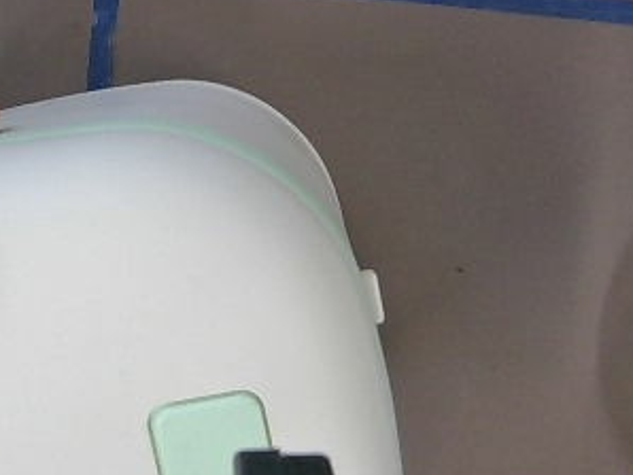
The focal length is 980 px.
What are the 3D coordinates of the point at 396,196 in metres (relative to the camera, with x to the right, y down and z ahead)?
(0.031, -0.017, 0.392)

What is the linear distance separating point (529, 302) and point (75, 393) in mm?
235

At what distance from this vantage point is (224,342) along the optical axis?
0.215 m

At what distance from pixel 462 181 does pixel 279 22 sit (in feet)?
0.311

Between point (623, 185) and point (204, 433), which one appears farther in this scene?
point (623, 185)

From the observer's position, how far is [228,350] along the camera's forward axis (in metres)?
0.215

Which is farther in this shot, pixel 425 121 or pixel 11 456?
pixel 425 121

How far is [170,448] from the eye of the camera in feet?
0.716

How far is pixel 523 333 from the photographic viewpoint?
408mm

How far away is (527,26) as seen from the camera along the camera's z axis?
0.375 meters

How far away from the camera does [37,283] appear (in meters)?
0.209

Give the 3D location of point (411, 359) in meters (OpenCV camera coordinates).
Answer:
(0.038, 0.049, 0.411)

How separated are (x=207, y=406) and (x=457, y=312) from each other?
206 millimetres

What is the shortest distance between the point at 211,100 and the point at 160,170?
86 mm

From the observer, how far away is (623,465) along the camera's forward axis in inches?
16.69

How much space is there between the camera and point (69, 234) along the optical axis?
0.210 meters

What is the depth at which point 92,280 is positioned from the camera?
21.0 cm

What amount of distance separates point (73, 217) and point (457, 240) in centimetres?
21.6

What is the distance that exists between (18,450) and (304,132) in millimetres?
201

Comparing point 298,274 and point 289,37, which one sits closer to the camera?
point 298,274

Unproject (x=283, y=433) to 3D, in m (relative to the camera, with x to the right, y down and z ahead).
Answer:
(-0.008, 0.043, 0.221)
